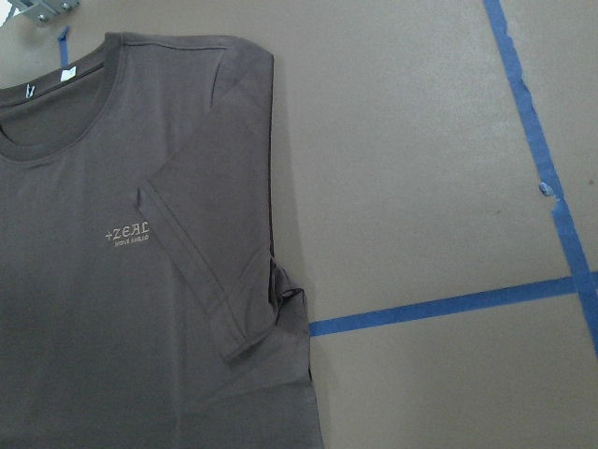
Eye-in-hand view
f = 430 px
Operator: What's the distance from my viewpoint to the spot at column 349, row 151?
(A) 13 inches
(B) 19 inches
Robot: A
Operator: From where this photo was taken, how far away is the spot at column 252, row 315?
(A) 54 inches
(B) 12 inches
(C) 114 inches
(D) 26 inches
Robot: B
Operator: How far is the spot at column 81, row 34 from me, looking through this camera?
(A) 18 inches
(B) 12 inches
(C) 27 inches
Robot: A
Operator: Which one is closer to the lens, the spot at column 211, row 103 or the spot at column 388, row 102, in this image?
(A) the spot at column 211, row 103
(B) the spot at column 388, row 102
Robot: B
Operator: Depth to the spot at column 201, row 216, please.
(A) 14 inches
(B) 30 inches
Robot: A
